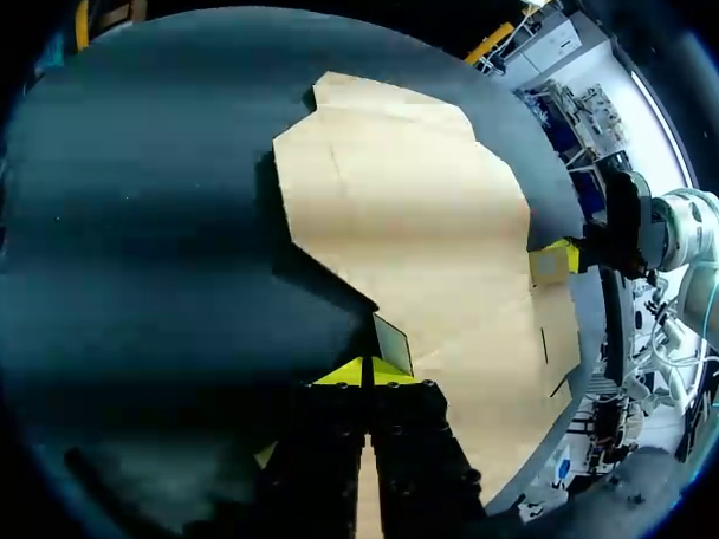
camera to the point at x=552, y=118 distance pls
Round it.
about 101 in
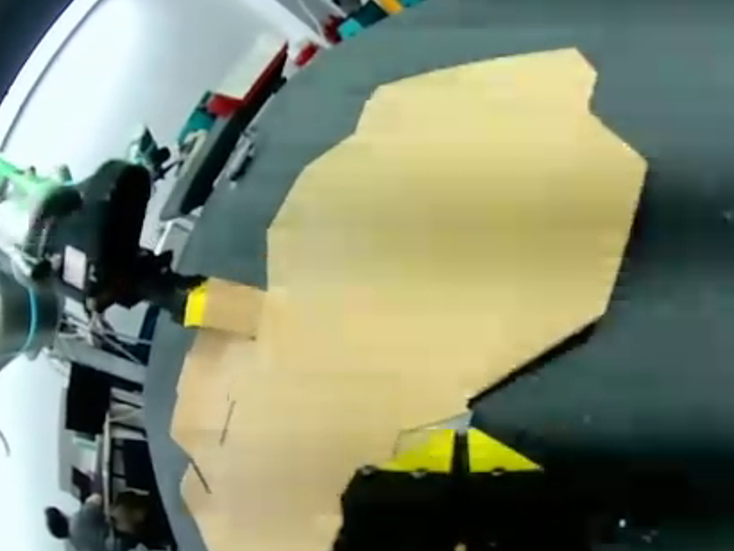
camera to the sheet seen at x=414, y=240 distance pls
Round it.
about 7 in
